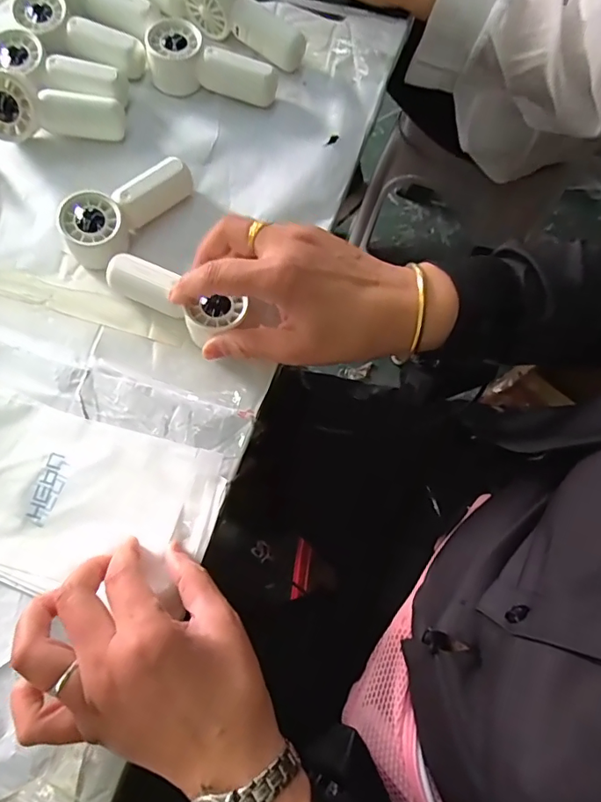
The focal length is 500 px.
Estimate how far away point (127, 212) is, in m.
0.364
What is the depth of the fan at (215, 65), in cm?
41.8
